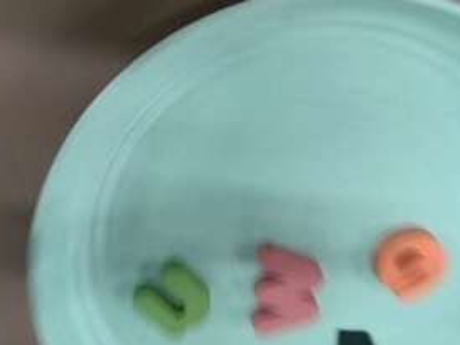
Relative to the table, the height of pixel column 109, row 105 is 25 millimetres.
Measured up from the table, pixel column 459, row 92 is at 0 millimetres.
